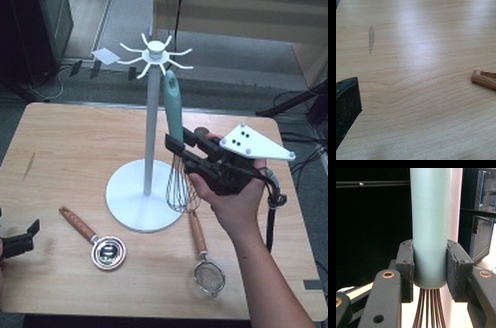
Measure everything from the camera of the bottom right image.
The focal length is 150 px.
* **spatial distance the spot at pixel x=492, y=289 to the whisk near x=431, y=228:** 1.8 inches.
* **greater camera distance (the whisk near x=431, y=228, the spot at pixel x=463, y=313):** The spot at pixel x=463, y=313.
* **the spot at pixel x=479, y=184 distance from the spot at pixel x=463, y=313:** 48.5 inches.
* **lens-to-spot at pixel x=492, y=289 distance:** 2.4 inches.
